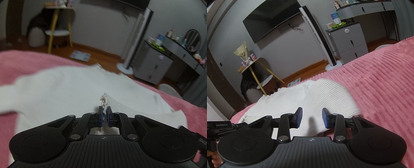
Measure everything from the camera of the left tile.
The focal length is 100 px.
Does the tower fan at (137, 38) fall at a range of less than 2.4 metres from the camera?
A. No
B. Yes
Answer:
B
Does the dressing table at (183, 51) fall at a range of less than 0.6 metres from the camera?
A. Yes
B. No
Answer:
B
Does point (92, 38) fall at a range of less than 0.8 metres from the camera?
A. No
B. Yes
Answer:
A
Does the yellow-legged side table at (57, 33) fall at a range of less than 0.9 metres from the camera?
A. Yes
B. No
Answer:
B
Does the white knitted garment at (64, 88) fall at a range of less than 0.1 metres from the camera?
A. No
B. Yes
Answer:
A
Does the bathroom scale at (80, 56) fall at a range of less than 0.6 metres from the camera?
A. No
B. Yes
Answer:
A
